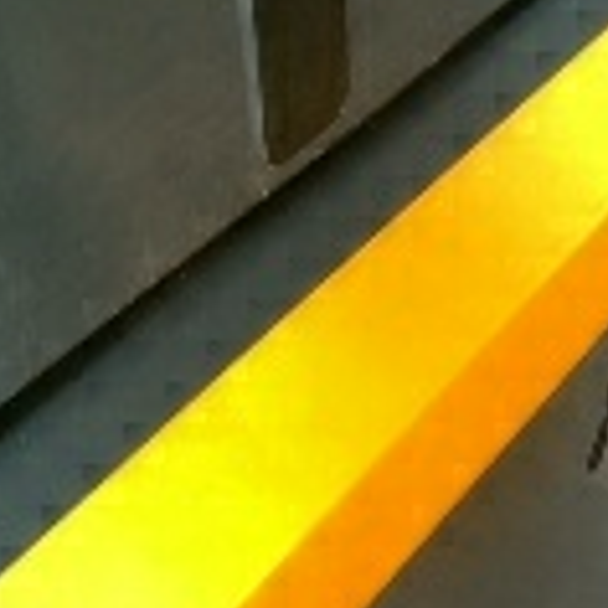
range the point at (291, 456) to the point at (414, 569) (millimetres) ... 44
the point at (7, 471) → the point at (249, 414) length (millimetres) ... 83
depth at the point at (414, 569) (millimetres) ... 185
farther one between the point at (291, 456) and the point at (522, 95) ... point at (522, 95)
the point at (522, 95) distance from the point at (121, 327) (millimetres) ... 147
